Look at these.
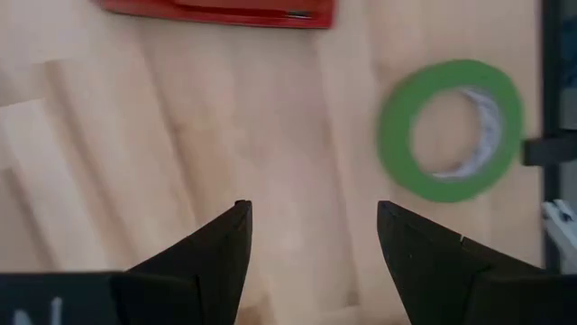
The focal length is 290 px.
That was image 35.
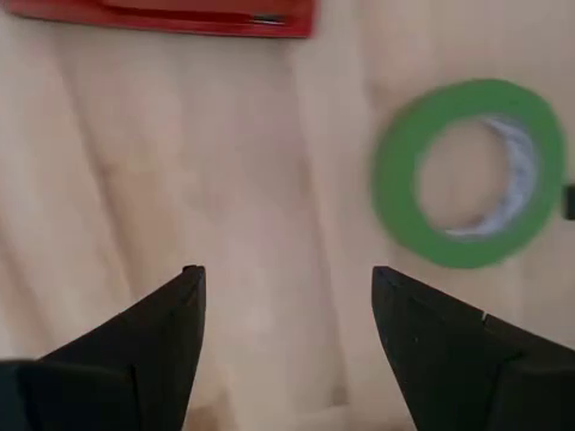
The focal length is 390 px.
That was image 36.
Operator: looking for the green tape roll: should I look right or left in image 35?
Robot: right
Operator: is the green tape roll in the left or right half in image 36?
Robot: right
